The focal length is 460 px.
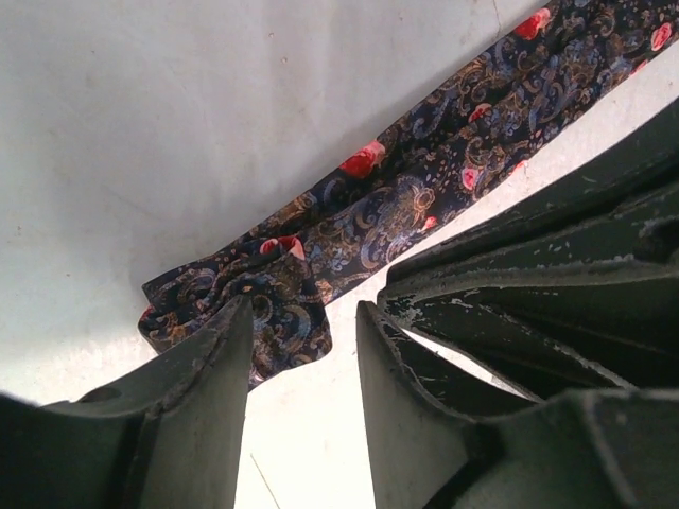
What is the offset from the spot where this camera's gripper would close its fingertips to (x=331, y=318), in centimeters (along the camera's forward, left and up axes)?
(3.7, -1.0, -0.8)

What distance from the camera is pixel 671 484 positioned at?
3.2cm

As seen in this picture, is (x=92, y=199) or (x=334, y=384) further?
(x=334, y=384)

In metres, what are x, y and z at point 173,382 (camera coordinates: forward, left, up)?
(0.079, 0.029, -0.023)

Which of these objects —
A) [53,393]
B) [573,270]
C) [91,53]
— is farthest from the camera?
[53,393]

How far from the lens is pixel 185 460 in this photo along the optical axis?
6.6cm

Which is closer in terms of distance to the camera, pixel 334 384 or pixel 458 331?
pixel 458 331

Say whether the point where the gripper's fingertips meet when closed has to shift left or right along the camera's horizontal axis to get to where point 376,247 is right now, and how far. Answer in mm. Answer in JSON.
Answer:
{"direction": "right", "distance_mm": 27}

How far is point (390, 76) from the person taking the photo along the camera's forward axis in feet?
0.539

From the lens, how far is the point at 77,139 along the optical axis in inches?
4.84

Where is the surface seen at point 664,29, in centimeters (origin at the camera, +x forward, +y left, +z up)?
(20.7, -14.0, 9.8)

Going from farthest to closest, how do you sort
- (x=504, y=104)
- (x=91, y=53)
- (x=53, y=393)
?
1. (x=504, y=104)
2. (x=53, y=393)
3. (x=91, y=53)

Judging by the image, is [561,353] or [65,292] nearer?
[561,353]

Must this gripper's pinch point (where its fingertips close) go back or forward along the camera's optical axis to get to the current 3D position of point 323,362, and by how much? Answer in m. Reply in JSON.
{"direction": "forward", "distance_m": 0.042}

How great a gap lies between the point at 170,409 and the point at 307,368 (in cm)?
13.1

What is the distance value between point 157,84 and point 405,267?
9.1 centimetres

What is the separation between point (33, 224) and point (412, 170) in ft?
0.405

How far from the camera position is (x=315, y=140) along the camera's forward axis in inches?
6.22

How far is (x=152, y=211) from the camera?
0.456ft

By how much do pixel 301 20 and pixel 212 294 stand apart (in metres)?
0.091

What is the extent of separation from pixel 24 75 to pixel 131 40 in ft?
0.095

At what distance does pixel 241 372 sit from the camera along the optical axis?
0.387 ft

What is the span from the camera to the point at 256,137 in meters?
0.148

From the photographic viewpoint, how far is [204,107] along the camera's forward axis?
137 mm

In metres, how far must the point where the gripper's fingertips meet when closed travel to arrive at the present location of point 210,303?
0.029

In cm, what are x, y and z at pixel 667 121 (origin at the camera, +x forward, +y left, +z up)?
(9.6, -6.6, 2.7)

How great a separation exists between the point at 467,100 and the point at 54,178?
0.480 feet
